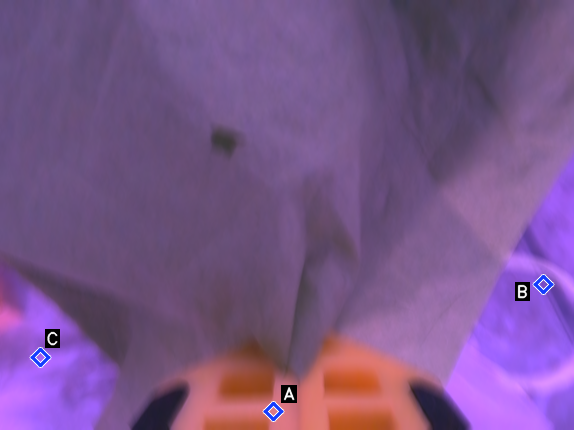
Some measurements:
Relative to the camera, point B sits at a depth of 697mm.
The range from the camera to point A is 56mm.
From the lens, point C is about 386mm away.
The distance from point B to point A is 825mm.
